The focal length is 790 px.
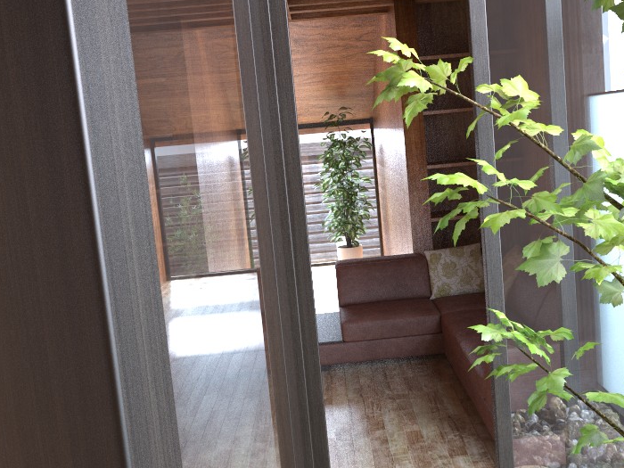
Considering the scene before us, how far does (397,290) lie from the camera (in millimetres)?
5229

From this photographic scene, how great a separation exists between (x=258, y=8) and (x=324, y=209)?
656 centimetres

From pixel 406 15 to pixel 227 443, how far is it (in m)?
4.94

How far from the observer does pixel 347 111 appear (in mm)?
7999

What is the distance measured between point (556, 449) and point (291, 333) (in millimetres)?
886

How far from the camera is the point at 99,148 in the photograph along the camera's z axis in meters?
0.19

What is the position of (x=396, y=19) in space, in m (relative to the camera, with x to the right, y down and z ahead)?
(0.58, -1.48, 5.41)

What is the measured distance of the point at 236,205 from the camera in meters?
1.14

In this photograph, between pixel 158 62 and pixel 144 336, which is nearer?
pixel 144 336

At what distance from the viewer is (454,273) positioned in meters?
5.21

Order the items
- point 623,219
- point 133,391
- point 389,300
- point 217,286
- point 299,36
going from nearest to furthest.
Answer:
point 133,391
point 217,286
point 623,219
point 389,300
point 299,36

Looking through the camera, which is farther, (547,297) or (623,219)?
(547,297)

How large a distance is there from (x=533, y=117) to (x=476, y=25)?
306 millimetres

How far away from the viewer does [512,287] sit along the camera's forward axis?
89.7 inches

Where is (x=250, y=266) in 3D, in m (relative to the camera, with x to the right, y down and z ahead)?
(-0.10, 0.05, 1.26)

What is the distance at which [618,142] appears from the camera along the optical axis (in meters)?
2.22

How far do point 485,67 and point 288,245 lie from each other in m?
0.74

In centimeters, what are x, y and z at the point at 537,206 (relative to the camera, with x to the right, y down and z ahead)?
(37, -5, 128)

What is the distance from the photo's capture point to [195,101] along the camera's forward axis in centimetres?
84

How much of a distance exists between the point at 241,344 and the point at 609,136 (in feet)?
5.15

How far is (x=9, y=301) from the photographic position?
19 centimetres

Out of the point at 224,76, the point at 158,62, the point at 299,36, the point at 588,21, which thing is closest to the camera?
the point at 158,62
